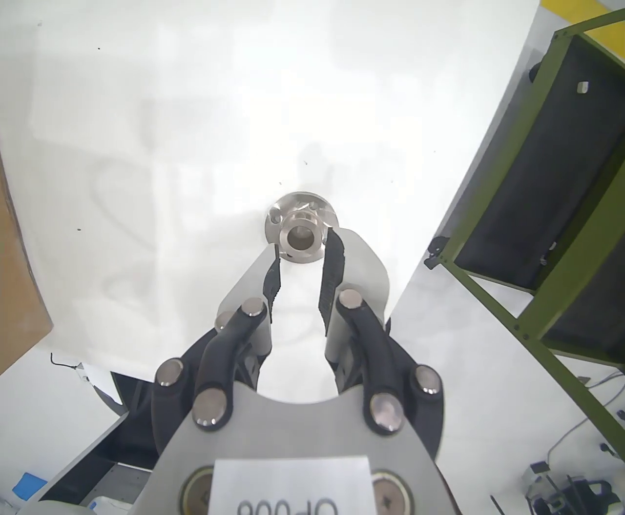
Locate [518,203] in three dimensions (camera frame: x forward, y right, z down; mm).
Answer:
(624, 609, -135)

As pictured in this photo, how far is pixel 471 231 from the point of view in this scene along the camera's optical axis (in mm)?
648

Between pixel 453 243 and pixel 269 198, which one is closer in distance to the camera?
pixel 269 198

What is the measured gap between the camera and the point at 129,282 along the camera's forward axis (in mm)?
214

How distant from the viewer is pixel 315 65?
134mm

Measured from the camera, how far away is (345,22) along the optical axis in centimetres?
12.4

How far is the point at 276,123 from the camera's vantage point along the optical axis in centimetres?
15.0

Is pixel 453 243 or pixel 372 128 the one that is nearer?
pixel 372 128

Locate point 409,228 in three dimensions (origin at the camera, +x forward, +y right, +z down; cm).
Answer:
(17.7, 8.0, -1.7)

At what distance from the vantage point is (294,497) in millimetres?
44

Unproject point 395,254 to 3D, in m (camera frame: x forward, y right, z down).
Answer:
(0.187, 0.072, 0.003)

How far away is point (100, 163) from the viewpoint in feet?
0.550

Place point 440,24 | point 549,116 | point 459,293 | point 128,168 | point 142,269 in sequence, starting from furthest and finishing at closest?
point 459,293
point 549,116
point 142,269
point 128,168
point 440,24

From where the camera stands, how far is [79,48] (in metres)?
0.135

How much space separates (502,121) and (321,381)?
0.876 meters

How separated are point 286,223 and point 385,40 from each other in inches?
4.85

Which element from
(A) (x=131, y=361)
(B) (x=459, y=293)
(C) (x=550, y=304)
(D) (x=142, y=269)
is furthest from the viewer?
(B) (x=459, y=293)

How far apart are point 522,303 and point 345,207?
1.201m

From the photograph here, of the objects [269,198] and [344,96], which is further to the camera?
[269,198]

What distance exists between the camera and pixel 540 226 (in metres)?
0.654

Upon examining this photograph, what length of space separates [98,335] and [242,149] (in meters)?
0.260

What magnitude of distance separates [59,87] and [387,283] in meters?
0.247

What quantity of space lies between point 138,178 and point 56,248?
0.388ft
